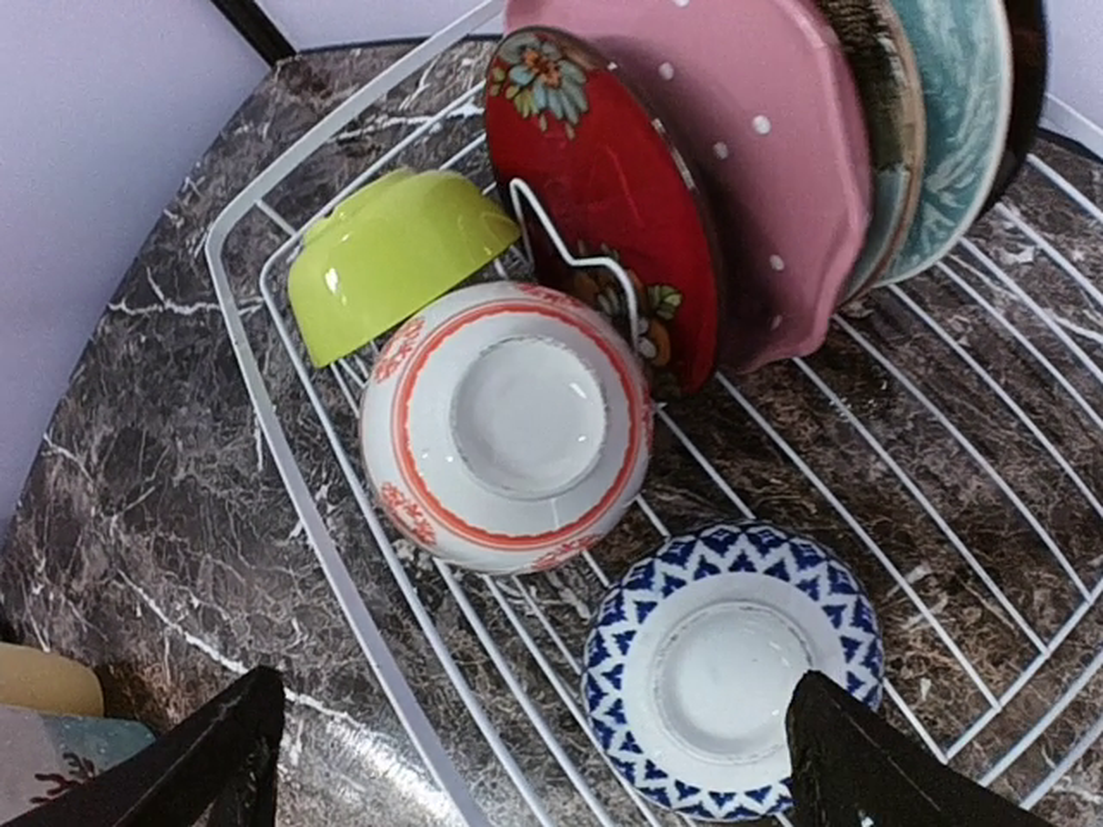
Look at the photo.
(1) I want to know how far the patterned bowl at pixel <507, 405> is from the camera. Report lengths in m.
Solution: 0.173
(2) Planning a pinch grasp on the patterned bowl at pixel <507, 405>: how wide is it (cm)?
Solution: 10.1
